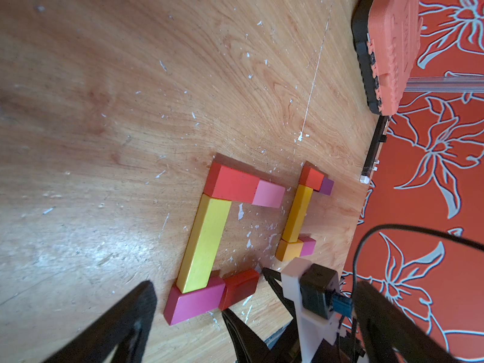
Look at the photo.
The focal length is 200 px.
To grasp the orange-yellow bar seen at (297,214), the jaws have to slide right.
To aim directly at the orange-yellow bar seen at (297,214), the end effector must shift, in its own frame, down.
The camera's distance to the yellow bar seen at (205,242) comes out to 8in.
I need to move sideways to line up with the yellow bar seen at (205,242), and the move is 2in to the left.
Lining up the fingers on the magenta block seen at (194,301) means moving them 2in to the left and 4in down.
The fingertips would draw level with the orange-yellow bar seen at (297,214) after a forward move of 8in.
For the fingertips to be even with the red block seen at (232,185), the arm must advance 5in.
